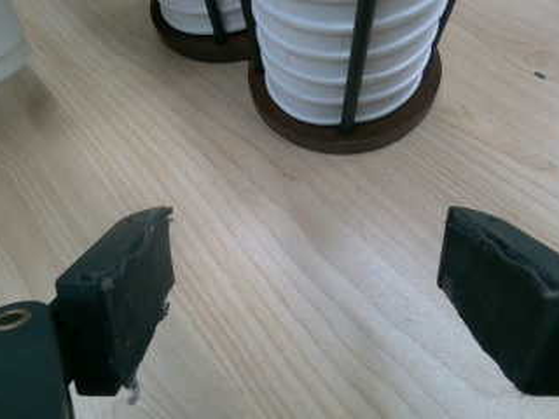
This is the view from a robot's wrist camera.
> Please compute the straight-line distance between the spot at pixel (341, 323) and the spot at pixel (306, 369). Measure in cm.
~2.4 cm
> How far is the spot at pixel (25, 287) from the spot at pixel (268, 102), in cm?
~15.8 cm
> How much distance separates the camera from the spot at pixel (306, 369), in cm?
~16.0 cm
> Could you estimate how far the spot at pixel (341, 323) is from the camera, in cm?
~16.6 cm
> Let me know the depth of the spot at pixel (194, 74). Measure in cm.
~24.0 cm
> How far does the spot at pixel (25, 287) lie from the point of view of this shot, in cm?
~18.9 cm
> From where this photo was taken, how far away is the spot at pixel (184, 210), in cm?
~19.8 cm
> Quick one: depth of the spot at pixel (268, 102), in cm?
~20.9 cm
